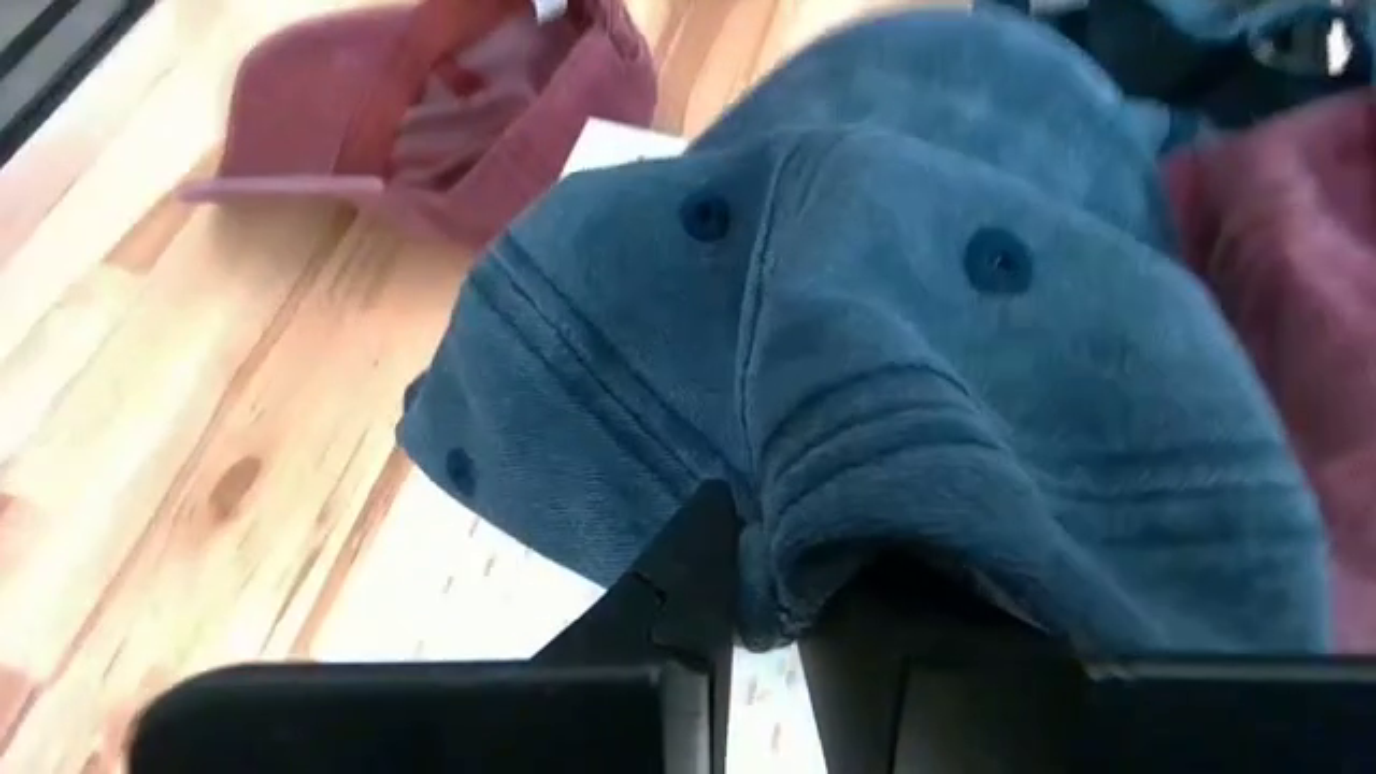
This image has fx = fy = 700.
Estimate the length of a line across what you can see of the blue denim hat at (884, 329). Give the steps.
Actual size ≈ 12.4 cm
Endpoints: (451, 324), (1229, 333)
Apparent size = √((1229 − 451)² + (333 − 324)²) = 778 px
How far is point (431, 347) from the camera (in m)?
0.362
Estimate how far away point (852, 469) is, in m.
0.081
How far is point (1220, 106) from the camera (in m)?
0.374
